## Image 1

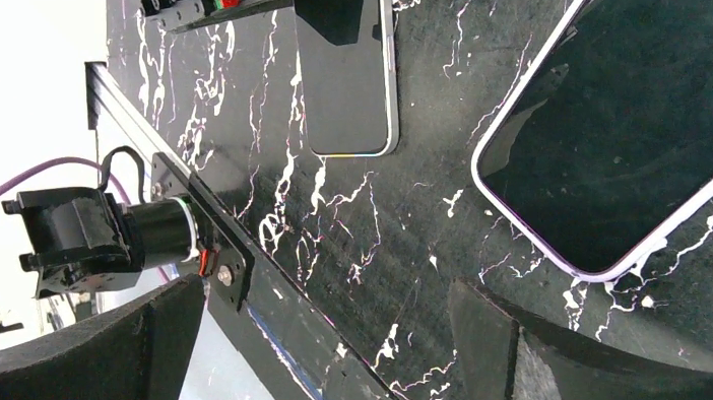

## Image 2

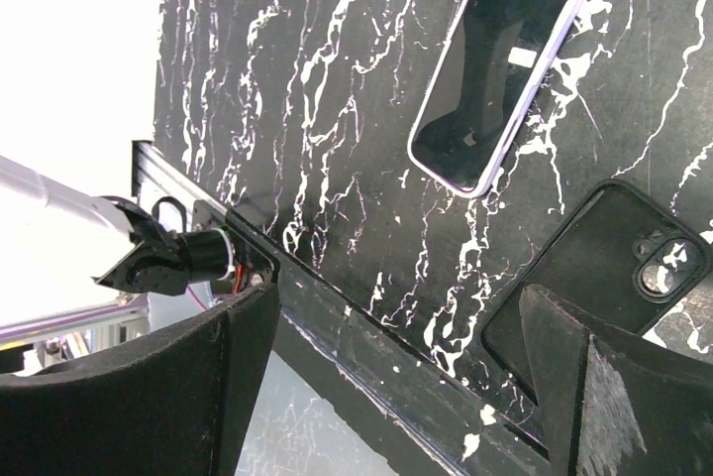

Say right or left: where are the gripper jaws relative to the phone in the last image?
left

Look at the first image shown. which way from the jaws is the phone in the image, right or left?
right

